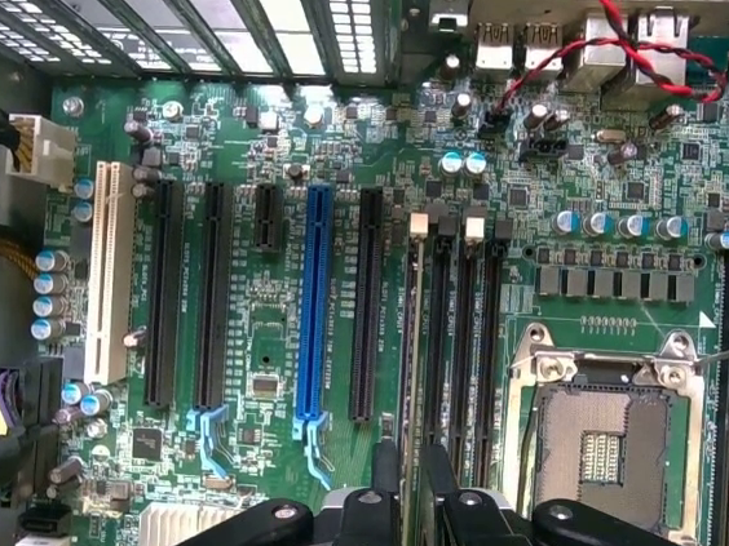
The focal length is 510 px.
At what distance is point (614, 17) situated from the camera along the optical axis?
9.7cm

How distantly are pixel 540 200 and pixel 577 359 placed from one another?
64 mm

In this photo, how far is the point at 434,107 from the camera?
0.669 feet

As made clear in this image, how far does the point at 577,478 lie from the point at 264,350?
13.4cm

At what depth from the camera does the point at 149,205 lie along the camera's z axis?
0.680ft

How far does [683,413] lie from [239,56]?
219 millimetres

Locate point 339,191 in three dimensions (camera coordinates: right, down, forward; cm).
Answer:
(-1.0, -3.3, 20.5)

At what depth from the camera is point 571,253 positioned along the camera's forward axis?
0.20 meters

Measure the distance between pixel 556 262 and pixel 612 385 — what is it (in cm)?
5.3

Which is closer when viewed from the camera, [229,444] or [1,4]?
[1,4]

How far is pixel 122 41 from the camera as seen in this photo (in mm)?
180

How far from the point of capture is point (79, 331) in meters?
0.21

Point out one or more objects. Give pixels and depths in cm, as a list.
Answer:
- motherboard (279, 276): 20.7 cm

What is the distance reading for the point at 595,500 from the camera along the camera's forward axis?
0.20 meters

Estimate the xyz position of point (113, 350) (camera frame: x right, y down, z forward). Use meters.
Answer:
(-0.098, 0.030, 0.198)

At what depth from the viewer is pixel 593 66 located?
17.5 cm

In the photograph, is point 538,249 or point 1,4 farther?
point 538,249
